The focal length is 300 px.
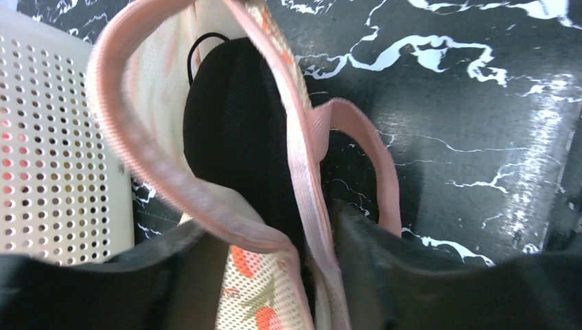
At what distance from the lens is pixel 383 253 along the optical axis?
3.06 inches

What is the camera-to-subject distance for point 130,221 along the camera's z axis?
0.300m

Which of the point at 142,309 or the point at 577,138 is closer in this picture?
the point at 142,309

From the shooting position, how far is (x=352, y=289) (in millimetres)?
105

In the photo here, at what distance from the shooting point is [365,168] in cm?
20.6

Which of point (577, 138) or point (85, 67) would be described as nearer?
point (577, 138)

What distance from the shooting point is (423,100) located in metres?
0.191

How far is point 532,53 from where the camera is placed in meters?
0.165

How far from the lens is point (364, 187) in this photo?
206mm

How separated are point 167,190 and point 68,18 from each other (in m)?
0.446

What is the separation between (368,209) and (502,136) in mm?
90

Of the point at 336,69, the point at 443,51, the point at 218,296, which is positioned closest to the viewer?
the point at 218,296

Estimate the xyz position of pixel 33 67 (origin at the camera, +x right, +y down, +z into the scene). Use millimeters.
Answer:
(-213, -85, 248)

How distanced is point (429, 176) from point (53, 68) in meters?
0.321

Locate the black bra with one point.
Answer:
(237,137)

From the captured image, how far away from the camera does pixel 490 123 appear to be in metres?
0.174

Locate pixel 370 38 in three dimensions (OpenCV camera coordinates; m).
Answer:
(0.060, -0.091, 0.207)

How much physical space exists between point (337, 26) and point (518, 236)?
17.9cm
